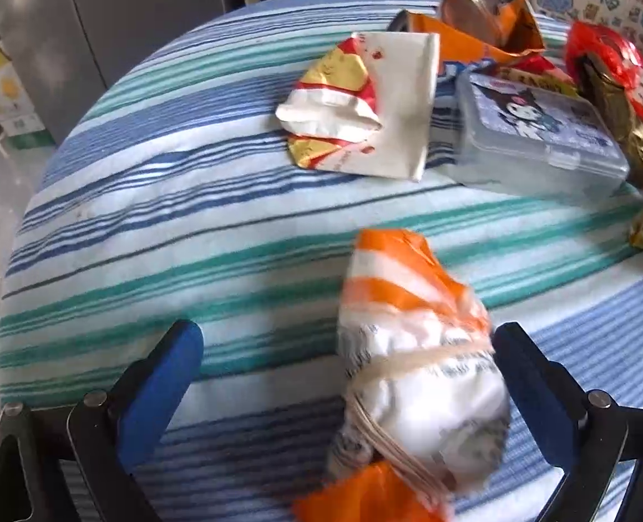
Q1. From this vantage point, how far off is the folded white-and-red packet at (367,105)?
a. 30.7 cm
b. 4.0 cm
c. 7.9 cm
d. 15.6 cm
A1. d. 15.6 cm

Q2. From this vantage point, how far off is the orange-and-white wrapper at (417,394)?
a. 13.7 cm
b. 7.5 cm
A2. b. 7.5 cm

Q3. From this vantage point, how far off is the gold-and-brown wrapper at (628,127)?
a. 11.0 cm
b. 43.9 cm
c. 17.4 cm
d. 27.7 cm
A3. a. 11.0 cm

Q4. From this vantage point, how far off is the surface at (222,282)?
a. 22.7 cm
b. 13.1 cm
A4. b. 13.1 cm

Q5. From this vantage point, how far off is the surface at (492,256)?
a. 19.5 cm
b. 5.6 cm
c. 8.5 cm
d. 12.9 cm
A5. d. 12.9 cm

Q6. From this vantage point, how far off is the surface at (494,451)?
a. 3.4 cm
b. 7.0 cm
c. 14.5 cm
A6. b. 7.0 cm

